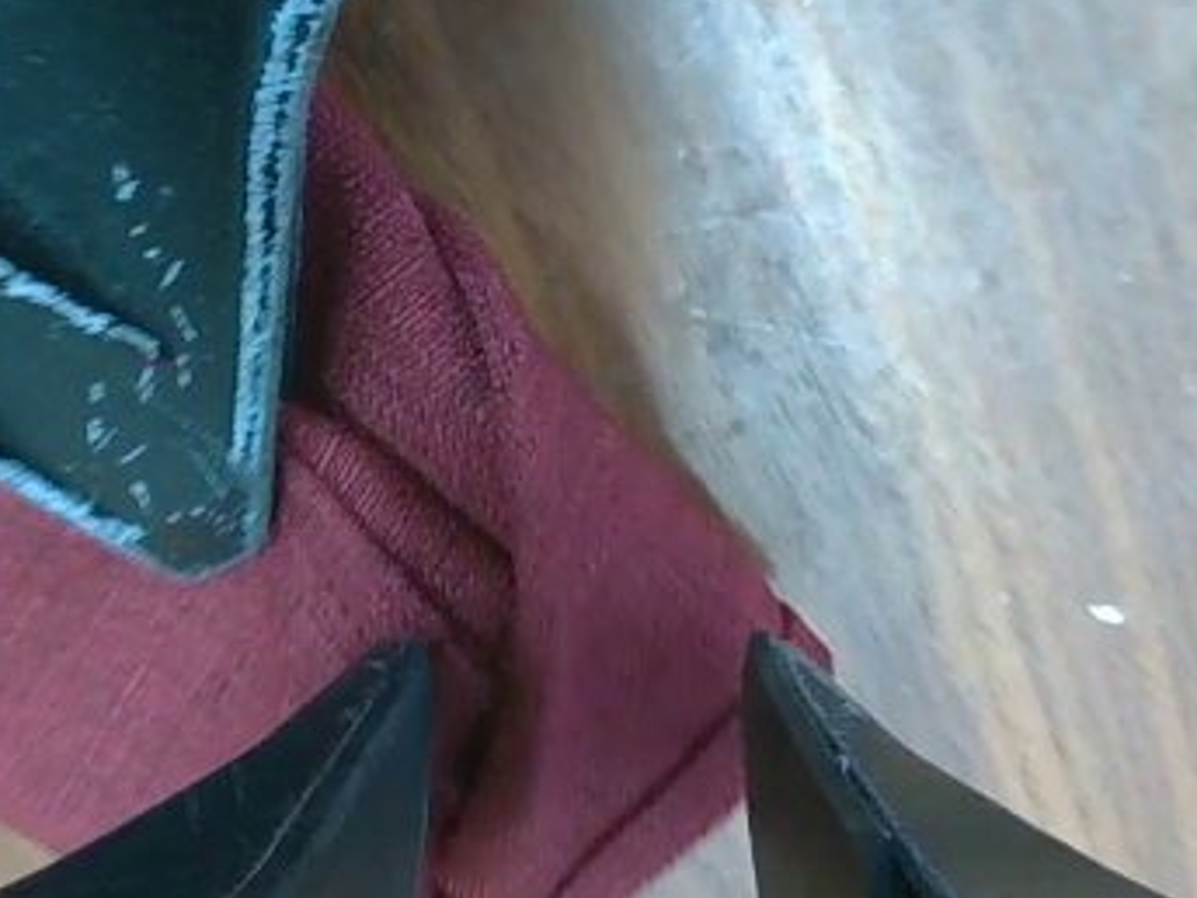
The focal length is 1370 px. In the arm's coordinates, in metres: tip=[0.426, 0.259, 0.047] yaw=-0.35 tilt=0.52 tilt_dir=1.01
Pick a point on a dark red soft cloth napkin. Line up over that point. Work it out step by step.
Dark red soft cloth napkin: at (471, 506)
Where the gripper would land: (565, 597)
Gap right in the picture ≈ -0.010 m
Gap up in the picture ≈ 0.011 m
Picture right, in the arm's axes = (cos(yaw), sin(yaw)) = (cos(-0.35), sin(-0.35)) = (0.939, -0.343)
Picture up, in the arm's axes = (-sin(yaw), cos(yaw)) = (0.343, 0.939)
Move = gap right × picture right + gap up × picture up = -0.010 × (0.939, -0.343) + 0.011 × (0.343, 0.939) = (-0.006, 0.014) m
Target = tip + move = (0.426, 0.259) + (-0.006, 0.014) = (0.420, 0.273) m
Distance to move = √((-0.006)² + 0.014²) = 0.015 m
Already lined up (within 0.02 m)? 0.015 < 0.02, so yes
